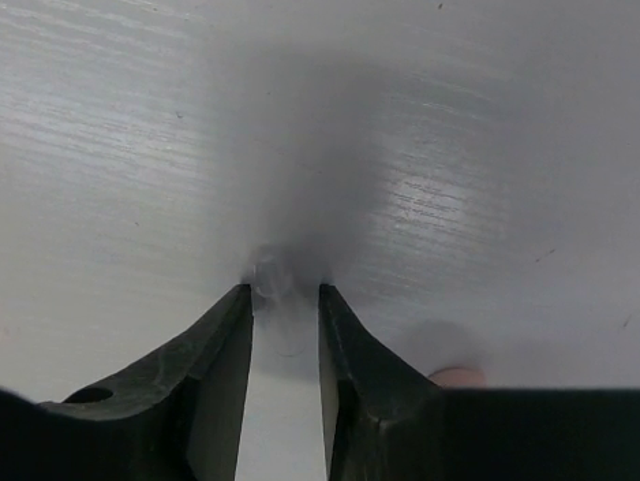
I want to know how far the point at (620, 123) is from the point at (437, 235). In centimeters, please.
That's roughly 5 centimeters.

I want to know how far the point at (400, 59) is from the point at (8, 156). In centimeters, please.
That's roughly 9 centimeters.

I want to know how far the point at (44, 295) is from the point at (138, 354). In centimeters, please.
That's roughly 3 centimeters.

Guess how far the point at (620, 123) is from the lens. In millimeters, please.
119 millimeters or so.

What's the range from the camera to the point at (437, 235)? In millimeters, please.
Close to 136 millimeters.

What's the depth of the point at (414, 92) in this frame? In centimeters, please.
11 centimeters or so.

